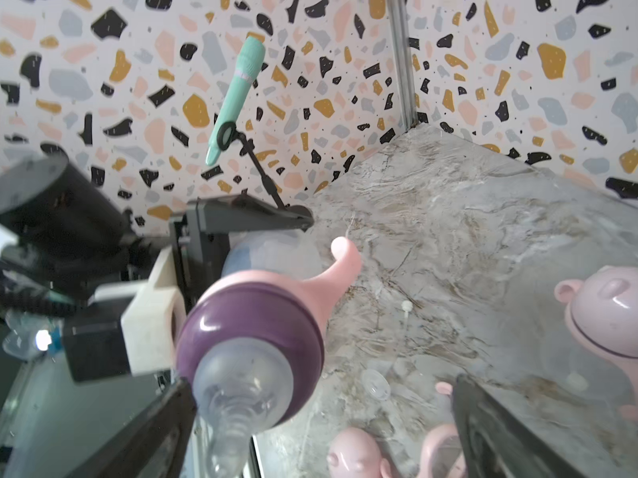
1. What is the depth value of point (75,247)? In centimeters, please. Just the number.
18.7
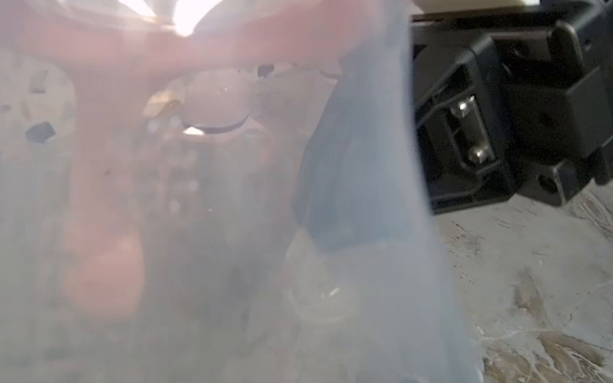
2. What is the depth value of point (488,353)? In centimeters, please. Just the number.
41.3
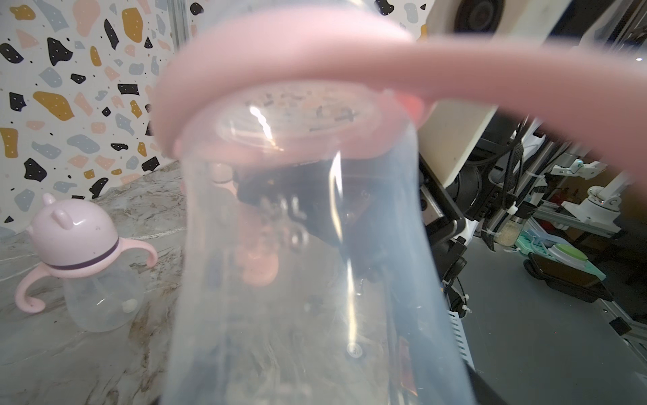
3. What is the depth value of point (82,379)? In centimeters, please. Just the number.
27.6
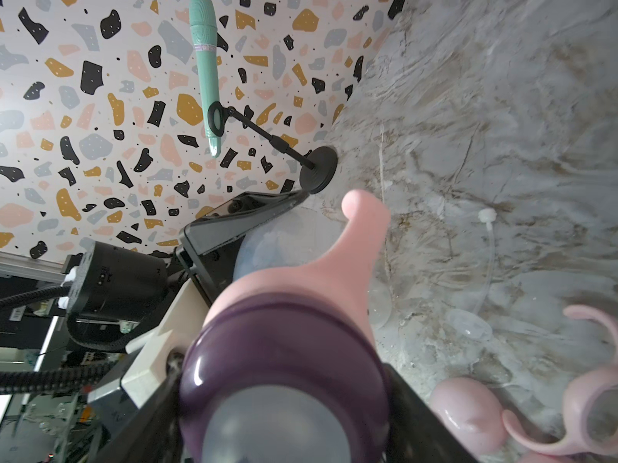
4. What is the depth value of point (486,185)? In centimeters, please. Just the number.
38.0
